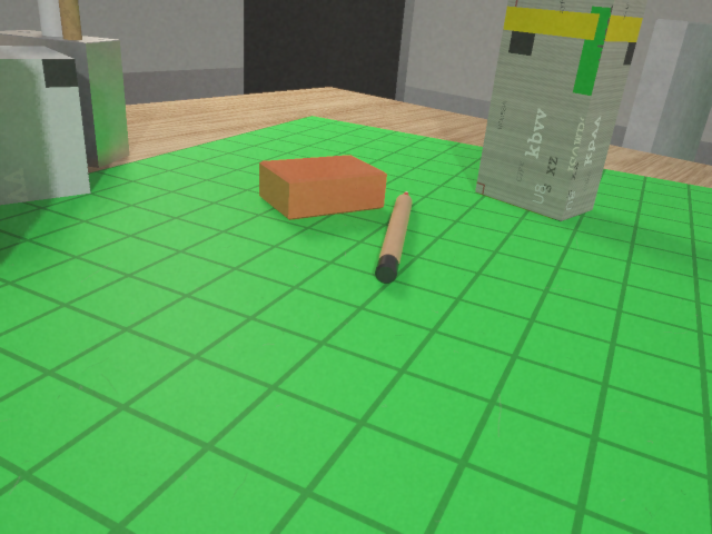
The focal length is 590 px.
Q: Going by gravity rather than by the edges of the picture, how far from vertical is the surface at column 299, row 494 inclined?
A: 90°
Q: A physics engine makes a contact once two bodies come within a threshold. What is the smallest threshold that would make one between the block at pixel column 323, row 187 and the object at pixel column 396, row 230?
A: 0.6 centimetres
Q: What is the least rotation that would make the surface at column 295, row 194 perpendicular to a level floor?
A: 0°
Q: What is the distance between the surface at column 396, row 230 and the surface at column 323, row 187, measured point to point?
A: 5.3 centimetres
